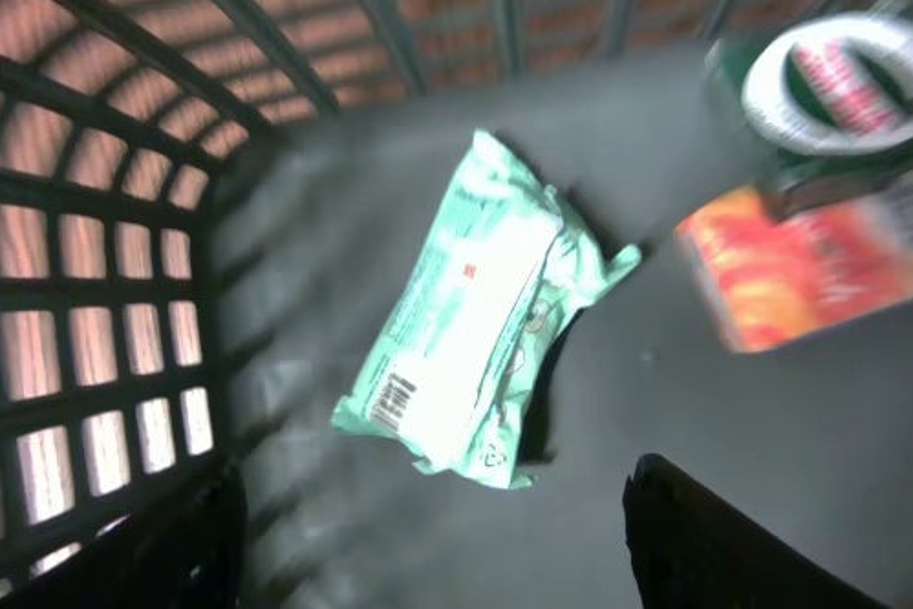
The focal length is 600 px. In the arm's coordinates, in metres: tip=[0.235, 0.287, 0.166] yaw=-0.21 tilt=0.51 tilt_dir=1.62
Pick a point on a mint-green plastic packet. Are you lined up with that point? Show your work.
Mint-green plastic packet: pixel (471, 308)
Where the gripper would land: (475, 388)
Error right in the picture ≈ -0.002 m
Error up in the picture ≈ 0.028 m
Picture right, in the arm's axes = (cos(yaw), sin(yaw)) = (cos(-0.21), sin(-0.21)) = (0.978, -0.208)
Picture up, in the arm's axes = (-sin(yaw), cos(yaw)) = (0.208, 0.978)
Move = error right × picture right + error up × picture up = -0.002 × (0.978, -0.208) + 0.028 × (0.208, 0.978) = (0.004, 0.028) m
New position = tip + move = (0.235, 0.287) + (0.004, 0.028) = (0.239, 0.315) m
Length of the move = √(0.004² + 0.028²) = 0.028 m
Lined up (within 0.02 m)? 0.028 ≥ 0.02, so no
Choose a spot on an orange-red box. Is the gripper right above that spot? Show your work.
Orange-red box: pixel (831, 271)
Where the gripper would land: (475, 388)
Error right in the picture ≈ 0.117 m
Error up in the picture ≈ 0.041 m
Picture right, in the arm's axes = (cos(yaw), sin(yaw)) = (cos(-0.21), sin(-0.21)) = (0.978, -0.208)
Picture up, in the arm's axes = (-sin(yaw), cos(yaw)) = (0.208, 0.978)
Move = error right × picture right + error up × picture up = 0.117 × (0.978, -0.208) + 0.041 × (0.208, 0.978) = (0.123, 0.016) m
New position = tip + move = (0.235, 0.287) + (0.123, 0.016) = (0.358, 0.303) m
Length of the move = √(0.123² + 0.016²) = 0.124 m
Lined up (within 0.02 m)? 0.124 ≥ 0.02, so no
